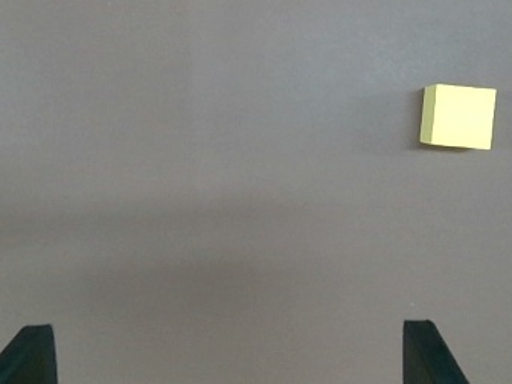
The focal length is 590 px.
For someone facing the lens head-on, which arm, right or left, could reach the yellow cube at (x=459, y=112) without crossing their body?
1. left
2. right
1

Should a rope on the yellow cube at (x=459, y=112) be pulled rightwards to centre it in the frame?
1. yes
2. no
2

